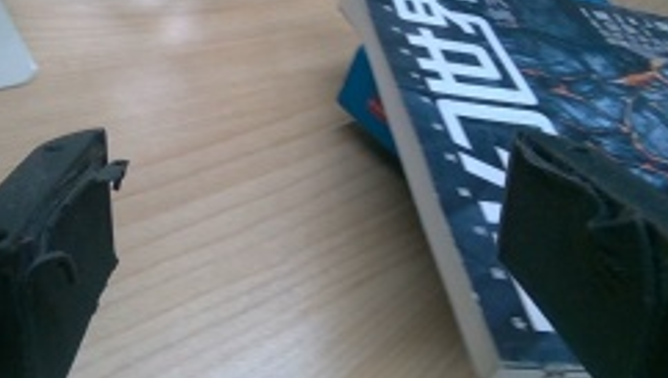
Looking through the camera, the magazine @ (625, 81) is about 248 millimetres away.
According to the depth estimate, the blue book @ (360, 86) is 233 millimetres from the camera.
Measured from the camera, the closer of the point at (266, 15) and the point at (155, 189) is the point at (155, 189).
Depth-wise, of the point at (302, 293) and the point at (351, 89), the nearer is the point at (302, 293).
